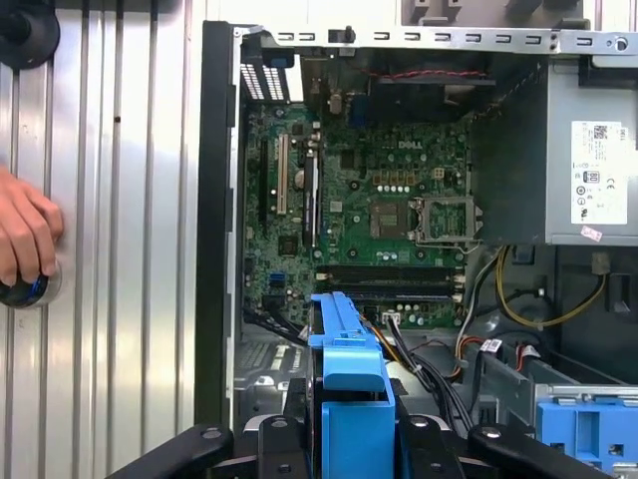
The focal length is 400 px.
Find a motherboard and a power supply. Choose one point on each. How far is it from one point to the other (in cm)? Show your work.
Motherboard: at (388, 209), depth ≈ 43.7 cm
Power supply: at (587, 170), depth ≈ 29.7 cm
Offset in the image plane ≈ 12.8 cm
Depth offset = 43.7 − 29.7 = 14.0 cm
Straight-line distance = √(offset in the image plane² + depth offset²) = √(12.8² + 14.0²) = 19.0 cm
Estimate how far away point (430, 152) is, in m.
0.439
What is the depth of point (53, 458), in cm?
45.6
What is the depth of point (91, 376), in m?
0.458
